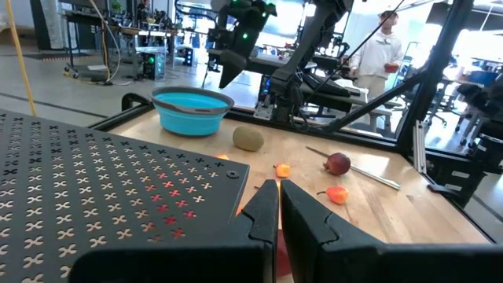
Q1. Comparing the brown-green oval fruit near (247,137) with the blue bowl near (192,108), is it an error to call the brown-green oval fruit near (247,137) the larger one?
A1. yes

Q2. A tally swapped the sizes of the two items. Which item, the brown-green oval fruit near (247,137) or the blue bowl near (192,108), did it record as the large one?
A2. the brown-green oval fruit

